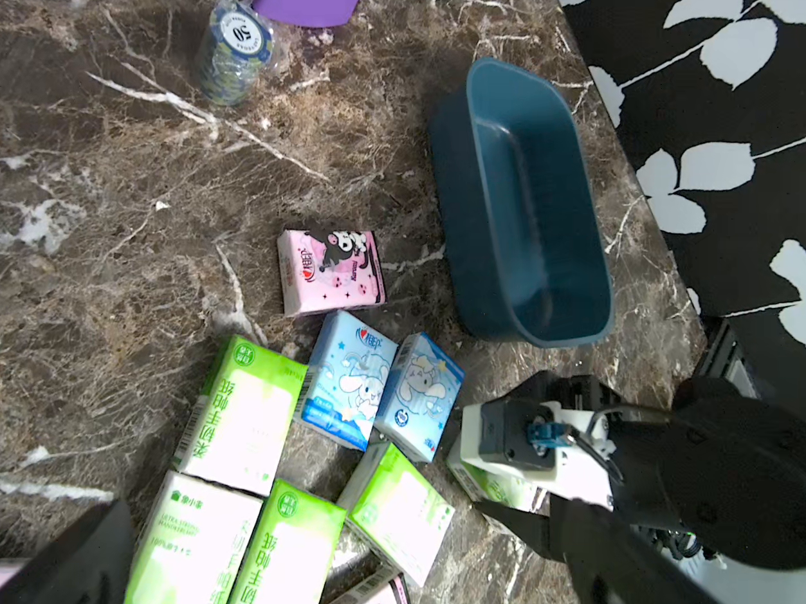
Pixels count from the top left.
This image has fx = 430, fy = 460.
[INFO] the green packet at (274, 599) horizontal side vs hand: left
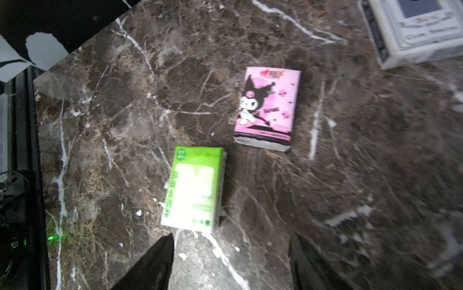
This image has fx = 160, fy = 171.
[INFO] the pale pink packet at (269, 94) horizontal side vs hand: right
